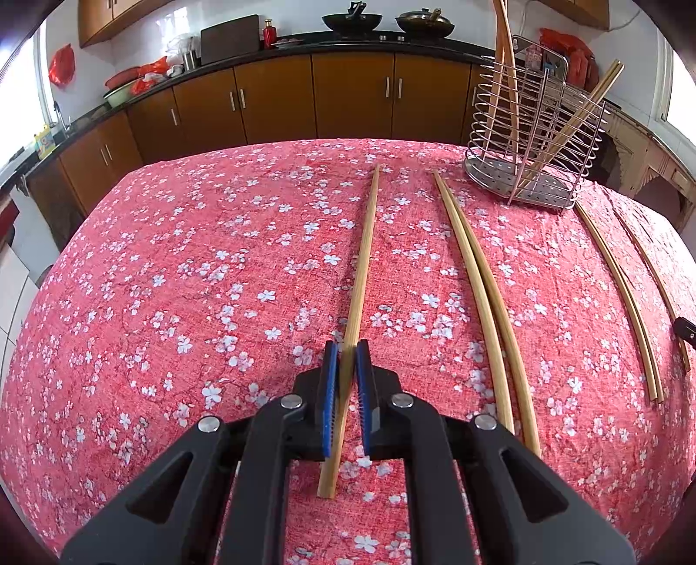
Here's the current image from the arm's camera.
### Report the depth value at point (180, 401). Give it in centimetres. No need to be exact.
About 11 cm

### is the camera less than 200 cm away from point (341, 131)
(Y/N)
Y

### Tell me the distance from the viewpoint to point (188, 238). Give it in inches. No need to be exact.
About 8 in

